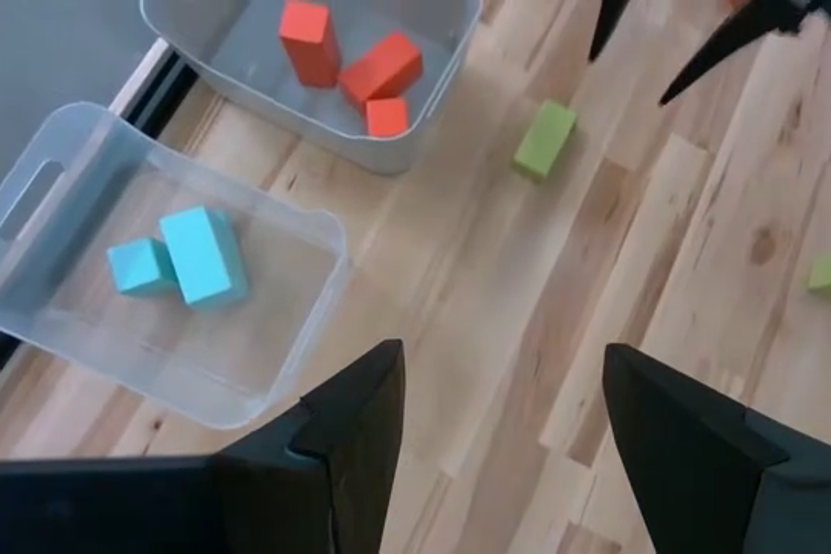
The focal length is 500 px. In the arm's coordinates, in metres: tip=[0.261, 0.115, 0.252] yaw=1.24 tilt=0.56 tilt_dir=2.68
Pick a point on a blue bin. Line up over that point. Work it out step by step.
Blue bin: at (71, 216)
Where the gripper would land: (461, 381)
Offset right in the picture ≈ -0.273 m
Offset up in the picture ≈ 0.111 m
Picture right, in the arm's axes = (cos(yaw), sin(yaw)) = (cos(1.24), sin(1.24)) = (0.325, 0.946)
Picture up, in the arm's axes = (-sin(yaw), cos(yaw)) = (-0.946, 0.325)
Move = offset right × picture right + offset up × picture up = -0.273 × (0.325, 0.946) + 0.111 × (-0.946, 0.325) = (-0.194, -0.222) m
Goal = tip + move = (0.261, 0.115) + (-0.194, -0.222) = (0.067, -0.107) m
Distance to move = √((-0.194)² + (-0.222)²) = 0.295 m
Lined up before moving (within 0.02 m)? 0.295 ≥ 0.02, so no
